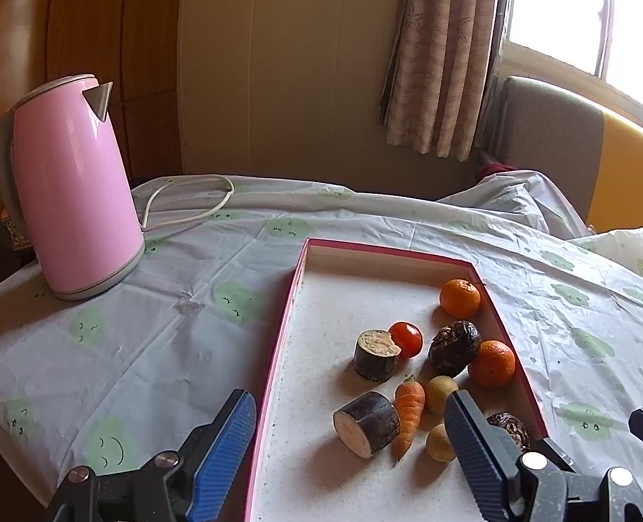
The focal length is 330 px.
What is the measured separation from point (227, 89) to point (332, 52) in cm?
52.8

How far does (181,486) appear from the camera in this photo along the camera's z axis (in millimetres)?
64

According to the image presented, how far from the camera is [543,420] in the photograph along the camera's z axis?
16.8 cm

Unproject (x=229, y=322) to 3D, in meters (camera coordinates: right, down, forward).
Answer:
(-0.081, 0.053, 0.278)

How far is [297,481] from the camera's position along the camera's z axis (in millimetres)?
162

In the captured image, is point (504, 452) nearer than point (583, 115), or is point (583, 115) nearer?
point (504, 452)

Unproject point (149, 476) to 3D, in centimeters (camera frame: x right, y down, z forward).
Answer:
(-4.6, 5.3, 6.3)

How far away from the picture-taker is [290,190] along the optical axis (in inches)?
20.75

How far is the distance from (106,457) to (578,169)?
134.3cm

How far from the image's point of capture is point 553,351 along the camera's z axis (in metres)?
0.268

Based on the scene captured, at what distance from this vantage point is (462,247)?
425 millimetres

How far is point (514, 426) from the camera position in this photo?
0.172 m

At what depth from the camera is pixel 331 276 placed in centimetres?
34.2

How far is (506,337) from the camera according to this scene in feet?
0.804

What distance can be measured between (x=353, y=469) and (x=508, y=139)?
1.120 meters

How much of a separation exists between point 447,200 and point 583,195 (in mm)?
615

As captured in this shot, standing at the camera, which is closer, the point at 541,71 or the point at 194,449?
the point at 194,449

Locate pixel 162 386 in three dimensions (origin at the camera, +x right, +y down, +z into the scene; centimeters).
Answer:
(-12.5, 9.1, 21.8)

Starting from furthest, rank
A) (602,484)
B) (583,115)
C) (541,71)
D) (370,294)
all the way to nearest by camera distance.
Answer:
(541,71), (583,115), (370,294), (602,484)

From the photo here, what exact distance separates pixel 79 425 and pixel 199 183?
0.462 metres

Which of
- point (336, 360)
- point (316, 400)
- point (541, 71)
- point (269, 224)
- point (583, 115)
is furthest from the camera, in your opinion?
point (541, 71)

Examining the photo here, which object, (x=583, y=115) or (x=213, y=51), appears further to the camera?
(x=213, y=51)

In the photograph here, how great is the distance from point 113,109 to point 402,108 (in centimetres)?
113.8
